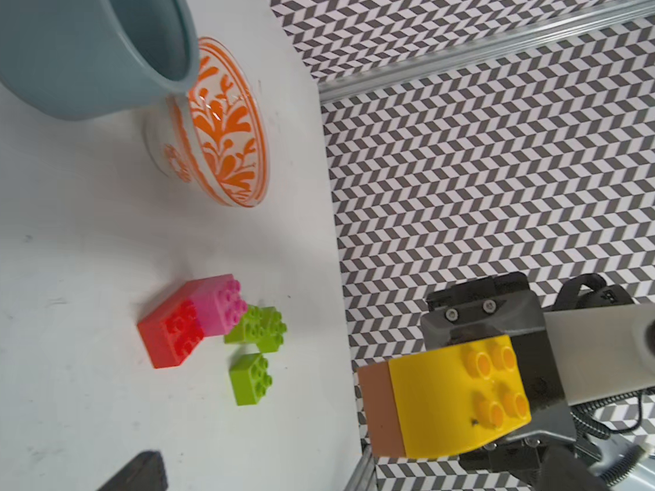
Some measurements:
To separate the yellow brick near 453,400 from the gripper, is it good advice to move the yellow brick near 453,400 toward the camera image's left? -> no
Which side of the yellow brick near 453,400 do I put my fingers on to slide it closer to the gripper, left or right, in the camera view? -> right
